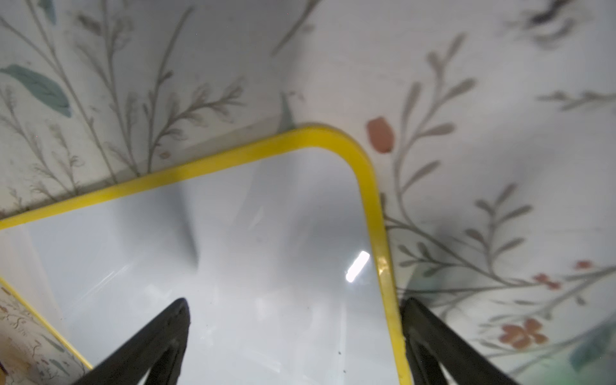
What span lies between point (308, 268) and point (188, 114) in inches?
2.98

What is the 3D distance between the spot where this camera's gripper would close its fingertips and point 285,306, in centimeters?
1.8

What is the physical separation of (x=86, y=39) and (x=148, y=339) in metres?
0.10

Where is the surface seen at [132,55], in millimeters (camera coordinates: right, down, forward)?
(-58, -43, 75)

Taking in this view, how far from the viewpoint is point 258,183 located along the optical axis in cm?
8.5

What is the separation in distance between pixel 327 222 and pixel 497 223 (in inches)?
2.17

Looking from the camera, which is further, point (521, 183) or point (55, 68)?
point (55, 68)

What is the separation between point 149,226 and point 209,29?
0.300 feet

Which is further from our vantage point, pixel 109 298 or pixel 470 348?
pixel 109 298

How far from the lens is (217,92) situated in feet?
0.24

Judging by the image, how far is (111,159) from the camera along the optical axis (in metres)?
0.10

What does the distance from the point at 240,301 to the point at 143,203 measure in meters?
0.07

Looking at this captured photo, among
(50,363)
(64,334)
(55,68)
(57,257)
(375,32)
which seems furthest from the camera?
(50,363)

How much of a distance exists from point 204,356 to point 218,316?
0.05m

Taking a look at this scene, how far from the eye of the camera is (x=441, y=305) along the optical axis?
8.8cm

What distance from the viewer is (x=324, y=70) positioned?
0.06 m

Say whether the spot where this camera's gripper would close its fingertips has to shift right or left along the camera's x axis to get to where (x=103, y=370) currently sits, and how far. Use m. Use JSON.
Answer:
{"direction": "left", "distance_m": 0.058}

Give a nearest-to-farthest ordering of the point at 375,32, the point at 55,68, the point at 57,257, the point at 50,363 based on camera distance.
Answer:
1. the point at 375,32
2. the point at 55,68
3. the point at 57,257
4. the point at 50,363

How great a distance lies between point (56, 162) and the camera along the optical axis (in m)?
0.11

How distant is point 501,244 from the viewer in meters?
0.07

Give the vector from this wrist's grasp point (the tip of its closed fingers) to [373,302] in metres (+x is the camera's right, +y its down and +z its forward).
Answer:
(0.033, -0.004, 0.000)

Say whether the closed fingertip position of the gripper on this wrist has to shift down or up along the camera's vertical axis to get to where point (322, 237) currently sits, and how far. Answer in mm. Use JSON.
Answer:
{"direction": "up", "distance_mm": 32}

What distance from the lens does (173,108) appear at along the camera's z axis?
0.08m

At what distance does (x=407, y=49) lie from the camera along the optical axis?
0.06 meters

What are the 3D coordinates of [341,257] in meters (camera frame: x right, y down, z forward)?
(0.018, 0.027, 0.090)

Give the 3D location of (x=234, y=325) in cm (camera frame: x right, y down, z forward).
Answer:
(-3.8, 7.6, 12.8)
